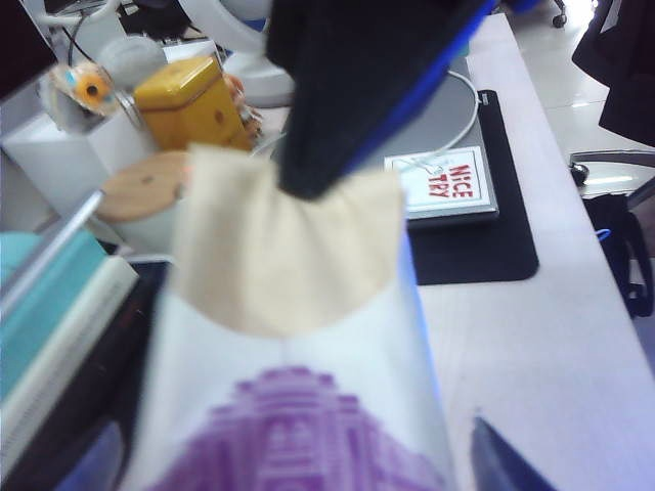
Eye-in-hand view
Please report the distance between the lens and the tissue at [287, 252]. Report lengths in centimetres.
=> Roughly 9.2 centimetres.
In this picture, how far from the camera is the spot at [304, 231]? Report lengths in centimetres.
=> Close to 9.5 centimetres.
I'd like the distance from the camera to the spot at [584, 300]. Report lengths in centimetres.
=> It's about 31.3 centimetres away.
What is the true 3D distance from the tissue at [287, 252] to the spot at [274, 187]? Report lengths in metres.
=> It's about 0.017 metres.
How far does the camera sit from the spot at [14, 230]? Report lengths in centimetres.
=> 54.5 centimetres, roughly.
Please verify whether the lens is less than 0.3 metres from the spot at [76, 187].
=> No.
